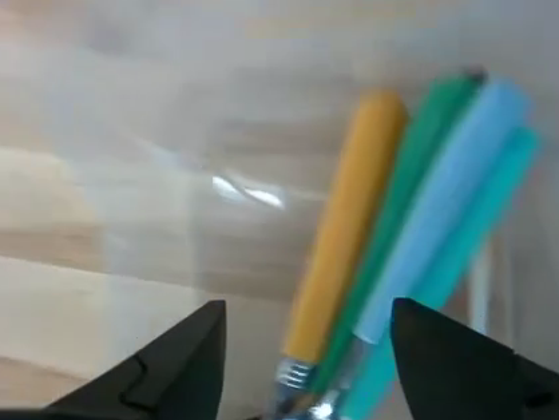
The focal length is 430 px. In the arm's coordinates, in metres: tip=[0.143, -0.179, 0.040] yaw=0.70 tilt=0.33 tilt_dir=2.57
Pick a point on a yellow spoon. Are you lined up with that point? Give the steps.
Yellow spoon: pixel (340, 250)
Spot straight below the gripper: (311, 295)
Gap right in the image ≈ 0.009 m
Gap up in the image ≈ 0.016 m
Image right, in the arm's axes = (cos(yaw), sin(yaw)) = (cos(0.70), sin(0.70)) = (0.765, 0.644)
Image up, in the arm's axes = (-sin(yaw), cos(yaw)) = (-0.644, 0.765)
Move = gap right × image right + gap up × image up = 0.009 × (0.765, 0.644) + 0.016 × (-0.644, 0.765) = (-0.003, 0.018) m
Goal = tip + move = (0.143, -0.179) + (-0.003, 0.018) = (0.140, -0.161) m
Length of the move = √((-0.003)² + 0.018²) = 0.018 m
Lined up (within 0.02 m)? 0.018 < 0.02, so yes
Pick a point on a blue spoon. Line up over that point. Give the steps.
Blue spoon: pixel (460, 197)
Spot straight below the gripper: (311, 295)
Gap right in the image ≈ 0.045 m
Gap up in the image ≈ 0.032 m
Image right, in the arm's axes = (cos(yaw), sin(yaw)) = (cos(0.70), sin(0.70)) = (0.765, 0.644)
Image up, in the arm's axes = (-sin(yaw), cos(yaw)) = (-0.644, 0.765)
Move = gap right × image right + gap up × image up = 0.045 × (0.765, 0.644) + 0.032 × (-0.644, 0.765) = (0.014, 0.053) m
Goal = tip + move = (0.143, -0.179) + (0.014, 0.053) = (0.157, -0.126) m
Length of the move = √(0.014² + 0.053²) = 0.055 m
Already lined up (within 0.02 m)? 0.055 ≥ 0.02, so no
